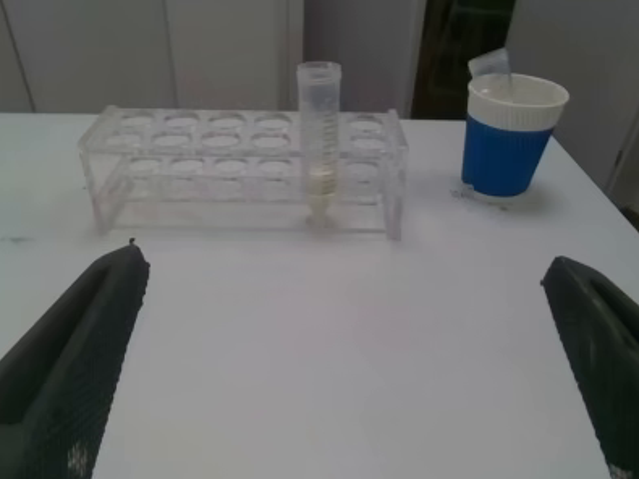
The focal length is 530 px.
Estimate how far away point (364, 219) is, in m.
0.428
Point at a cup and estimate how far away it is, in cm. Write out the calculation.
Location: (516, 101)
Endpoints: (509, 196), (520, 75)
Size in the image = sqrt((520 - 509)^2 + (196 - 75)^2) = 121 px
Actual size ≈ 10.0 cm
Depth = focal length * actual size / size in the image = 530 * 10.0 / 121 = 43.8 cm
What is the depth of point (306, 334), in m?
0.331
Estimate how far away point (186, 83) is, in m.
1.305
